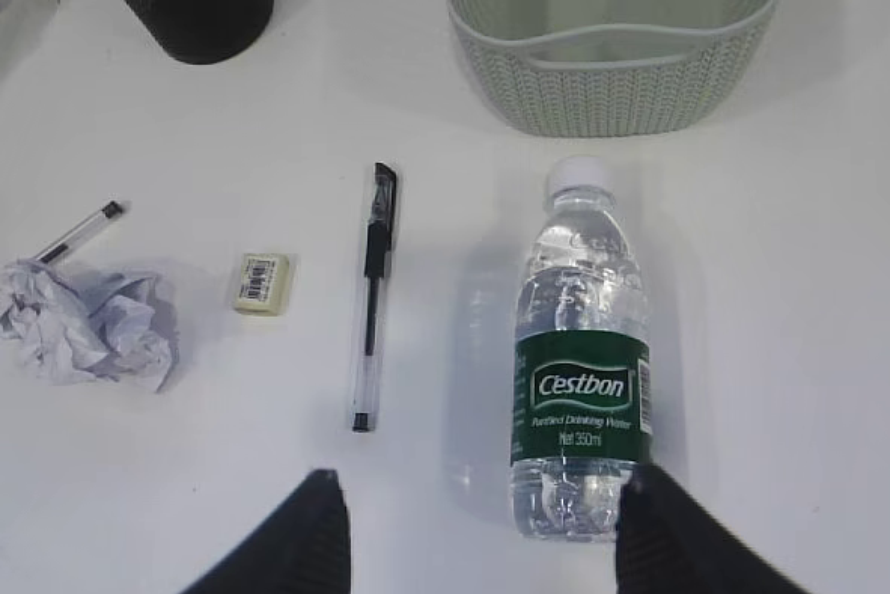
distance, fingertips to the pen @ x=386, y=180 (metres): 0.311
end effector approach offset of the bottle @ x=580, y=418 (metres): 0.155
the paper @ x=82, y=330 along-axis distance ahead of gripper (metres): 0.223
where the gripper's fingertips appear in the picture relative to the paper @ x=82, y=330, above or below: below
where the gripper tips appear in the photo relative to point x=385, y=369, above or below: below
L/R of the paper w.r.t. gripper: left
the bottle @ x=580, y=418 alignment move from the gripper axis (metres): right 0.044, down 0.081
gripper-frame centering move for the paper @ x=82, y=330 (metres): left 0.181, down 0.070
